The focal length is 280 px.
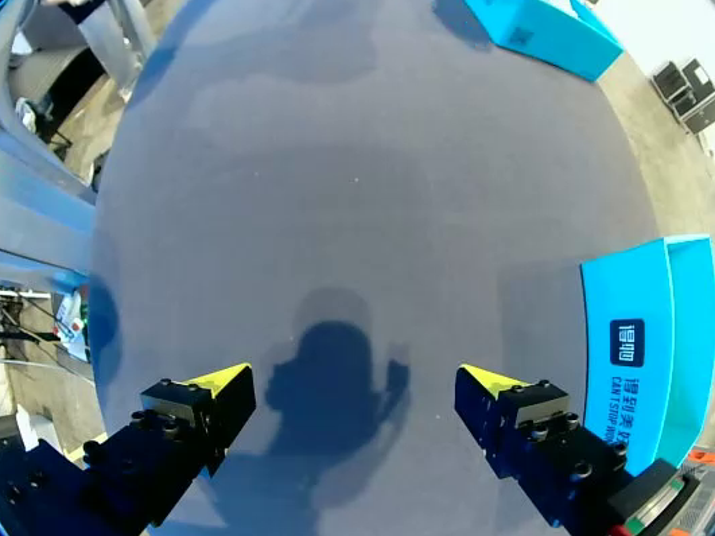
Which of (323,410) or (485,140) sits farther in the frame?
(485,140)

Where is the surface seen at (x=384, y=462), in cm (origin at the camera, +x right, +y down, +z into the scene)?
(2.8, 19.9, 24.0)

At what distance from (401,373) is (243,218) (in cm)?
22.0

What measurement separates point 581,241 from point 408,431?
1.066 ft

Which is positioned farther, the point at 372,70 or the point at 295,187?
the point at 372,70

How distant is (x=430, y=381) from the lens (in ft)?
0.842

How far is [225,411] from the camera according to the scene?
7.7 centimetres

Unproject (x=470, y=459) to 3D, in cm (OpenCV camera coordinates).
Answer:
(12.6, 21.3, 24.4)

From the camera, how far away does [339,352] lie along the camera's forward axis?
256mm

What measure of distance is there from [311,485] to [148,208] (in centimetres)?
36.1

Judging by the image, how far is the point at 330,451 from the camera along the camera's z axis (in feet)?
0.783

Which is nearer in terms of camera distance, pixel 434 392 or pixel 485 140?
pixel 434 392

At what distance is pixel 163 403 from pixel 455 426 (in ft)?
0.911

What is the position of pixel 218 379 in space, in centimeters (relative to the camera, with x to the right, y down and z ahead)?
(-4.8, 3.8, 8.4)

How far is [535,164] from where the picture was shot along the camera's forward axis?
0.308 metres

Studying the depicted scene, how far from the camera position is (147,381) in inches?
9.16

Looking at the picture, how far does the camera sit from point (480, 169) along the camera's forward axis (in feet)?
0.980

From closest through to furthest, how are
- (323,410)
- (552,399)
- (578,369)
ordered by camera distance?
1. (552,399)
2. (323,410)
3. (578,369)

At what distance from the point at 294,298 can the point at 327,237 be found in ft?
0.219

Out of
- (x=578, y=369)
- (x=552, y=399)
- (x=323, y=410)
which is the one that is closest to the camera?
(x=552, y=399)

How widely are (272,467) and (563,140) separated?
0.585 metres

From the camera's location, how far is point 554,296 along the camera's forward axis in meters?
0.280

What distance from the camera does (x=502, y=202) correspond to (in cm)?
29.4
